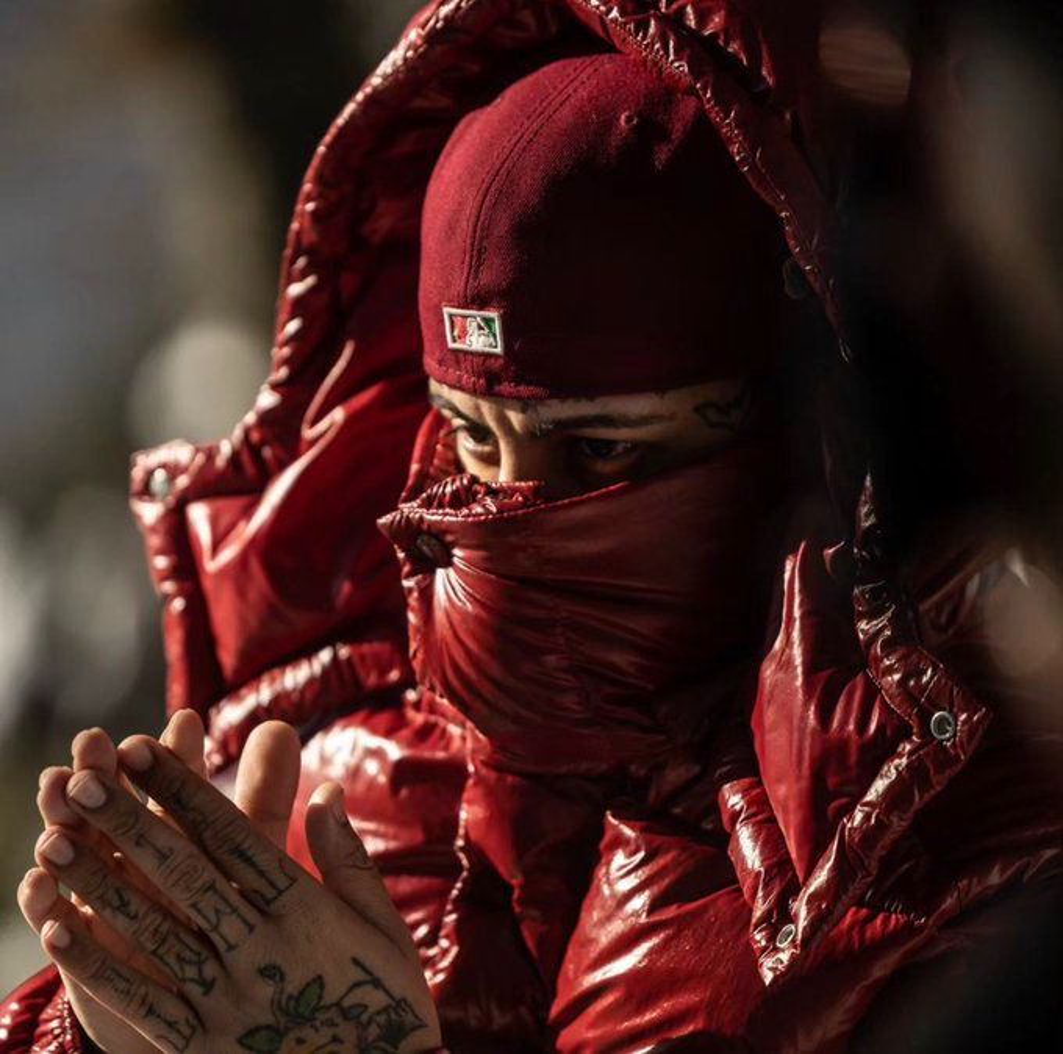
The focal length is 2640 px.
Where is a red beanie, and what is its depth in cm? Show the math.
Location: (594, 243)
Endpoints: (422, 224), (779, 261)
Span in the image = √((779 - 422)² + (261 - 224)²) = 359 px
True span ≈ 19.5 cm
Distance = focal length × true span / span in the image = 2640 × 19.5 / 359 = 143.4 cm
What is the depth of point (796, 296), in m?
1.42
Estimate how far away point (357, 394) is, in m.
1.75
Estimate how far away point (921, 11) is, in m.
1.40
